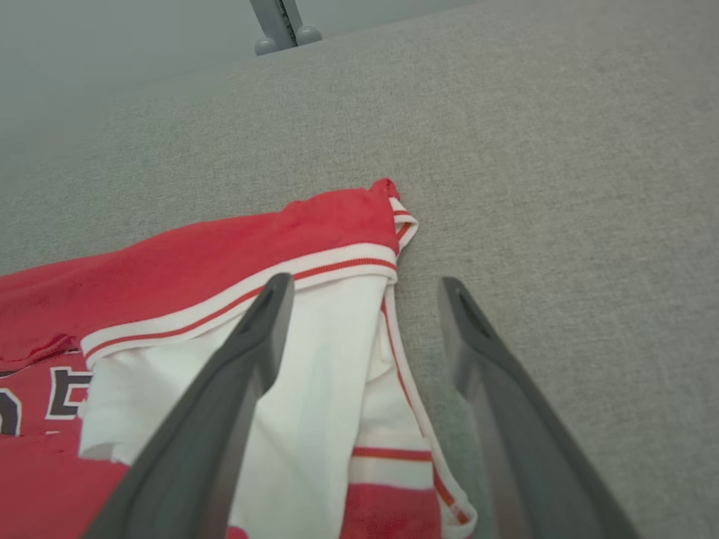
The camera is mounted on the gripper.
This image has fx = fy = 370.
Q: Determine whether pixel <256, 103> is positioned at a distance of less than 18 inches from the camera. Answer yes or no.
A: yes
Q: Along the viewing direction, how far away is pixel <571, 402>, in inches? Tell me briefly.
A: The camera sees pixel <571, 402> at a depth of 5.6 inches.
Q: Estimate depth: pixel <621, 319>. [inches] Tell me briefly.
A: Pixel <621, 319> is at a depth of 6.0 inches.
